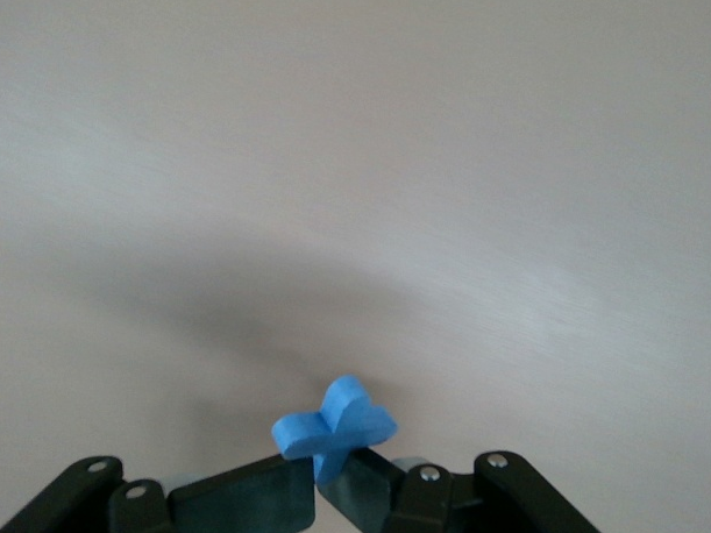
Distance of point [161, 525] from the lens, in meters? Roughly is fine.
0.09
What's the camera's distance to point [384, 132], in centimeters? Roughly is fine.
21
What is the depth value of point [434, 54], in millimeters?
210
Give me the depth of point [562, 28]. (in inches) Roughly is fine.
8
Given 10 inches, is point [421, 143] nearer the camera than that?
Yes
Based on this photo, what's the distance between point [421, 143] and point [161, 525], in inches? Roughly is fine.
7
